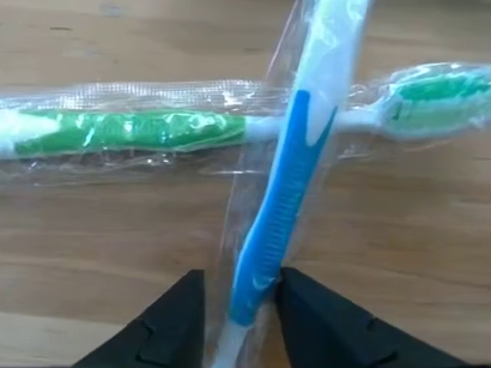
In standard image coordinates, is the x value of the green-handled toothbrush at pixel 121,130 greater than half the image width?
Answer: no
Using top-left origin pixel coordinates, which of the blue-handled toothbrush at pixel 282,204 or the green-handled toothbrush at pixel 121,130 has the minimum vertical coordinate?
Answer: the green-handled toothbrush
Which side of the blue-handled toothbrush at pixel 282,204 is the midpoint between the green-handled toothbrush at pixel 121,130 and the blue-handled toothbrush at pixel 282,204, right or left?
Answer: left
